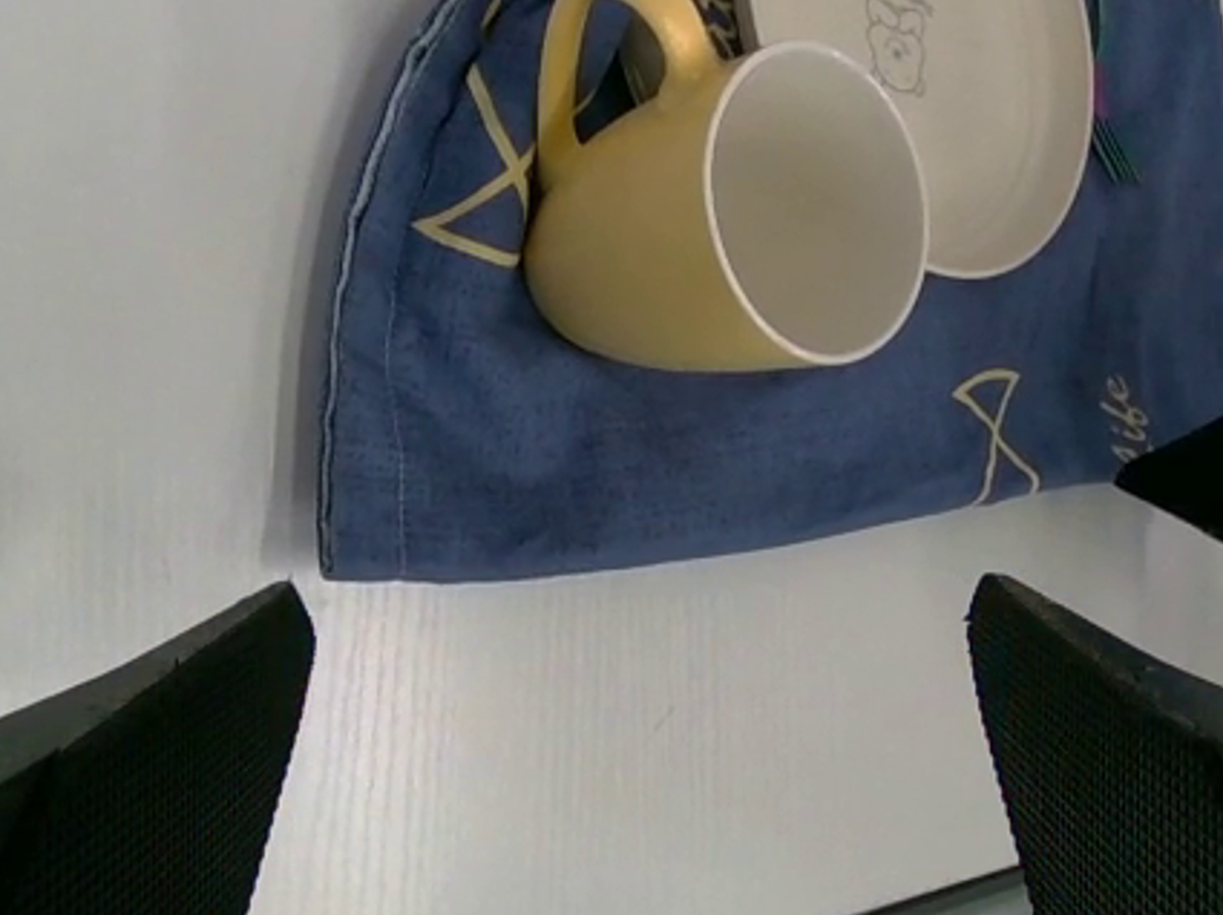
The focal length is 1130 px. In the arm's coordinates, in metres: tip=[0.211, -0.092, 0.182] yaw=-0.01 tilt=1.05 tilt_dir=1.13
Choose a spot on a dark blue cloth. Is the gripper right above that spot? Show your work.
Dark blue cloth: at (496, 453)
Spot straight below the gripper: (245, 549)
Offset right in the image ≈ 0.070 m
Offset up in the image ≈ 0.026 m
Image right, in the arm's axes = (cos(yaw), sin(yaw)) = (cos(-0.01), sin(-0.01)) = (1.000, -0.010)
Image up, in the arm's axes = (-sin(yaw), cos(yaw)) = (0.010, 1.000)
Move = offset right · image right + offset up · image up = 0.070 · (1.000, -0.010) + 0.026 · (0.010, 1.000) = (0.070, 0.025) m
New position = tip + move = (0.211, -0.092) + (0.070, 0.025) = (0.281, -0.067) m
Distance to move = √(0.070² + 0.025²) = 0.074 m
Lined up (within 0.02 m)? 0.074 ≥ 0.02, so no
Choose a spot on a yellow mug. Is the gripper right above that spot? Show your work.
Yellow mug: at (692, 260)
Spot straight below the gripper: (245, 549)
Offset right in the image ≈ 0.078 m
Offset up in the image ≈ 0.069 m
Image right, in the arm's axes = (cos(yaw), sin(yaw)) = (cos(-0.01), sin(-0.01)) = (1.000, -0.010)
Image up, in the arm's axes = (-sin(yaw), cos(yaw)) = (0.010, 1.000)
Move = offset right · image right + offset up · image up = 0.078 · (1.000, -0.010) + 0.069 · (0.010, 1.000) = (0.079, 0.068) m
New position = tip + move = (0.211, -0.092) + (0.079, 0.068) = (0.290, -0.024) m
Distance to move = √(0.079² + 0.068²) = 0.104 m
Lined up (within 0.02 m)? 0.104 ≥ 0.02, so no
